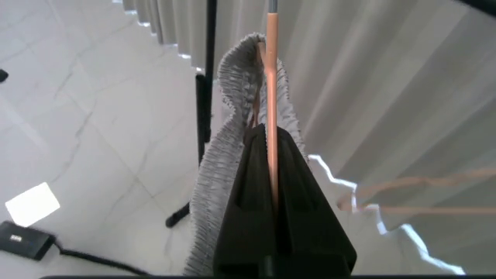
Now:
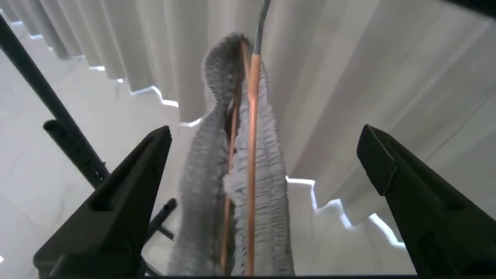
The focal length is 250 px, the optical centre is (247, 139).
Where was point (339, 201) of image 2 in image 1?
[377, 206]
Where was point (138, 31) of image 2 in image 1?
[230, 30]
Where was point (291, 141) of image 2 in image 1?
[344, 143]
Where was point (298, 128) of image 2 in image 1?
[353, 131]
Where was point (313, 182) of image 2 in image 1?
[355, 185]
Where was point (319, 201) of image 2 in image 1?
[359, 202]
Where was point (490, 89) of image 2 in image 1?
out of view
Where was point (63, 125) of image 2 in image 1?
[205, 81]
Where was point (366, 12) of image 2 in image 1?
[435, 38]
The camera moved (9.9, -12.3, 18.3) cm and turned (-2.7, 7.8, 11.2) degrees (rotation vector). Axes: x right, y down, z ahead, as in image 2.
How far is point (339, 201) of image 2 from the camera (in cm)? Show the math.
Same point in image 1: (377, 206)
Lens distortion: small
With the camera's turn undone = (377, 206) rotated by (2.7, -7.8, -11.2) degrees = (344, 169)
Parallax in y = 169 - 201 = -32 px
Pixels from centre = 169 - 139 = 30 px
Depth = (focal length * move down - pixels from centre * move ahead) / parallax = (250 * (-12.3) - 30 * 18.3) / (-32) = (-3075 - 549) / (-32) = -3624 / (-32) = 113.2 cm
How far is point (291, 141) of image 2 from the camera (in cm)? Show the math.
Same point in image 1: (344, 143)
Lens distortion: small
With the camera's turn undone = (344, 143) rotated by (2.7, -7.8, -11.2) degrees = (305, 116)
Parallax in y = 116 - 141 = -25 px
Pixels from centre = 116 - 139 = -23 px
Depth = (focal length * move down - pixels from centre * move ahead) / parallax = (250 * (-12.3) - (-23) * 18.3) / (-25) = (-3075 - (-420.9)) / (-25) = -2654.1 / (-25) = 106.2 cm
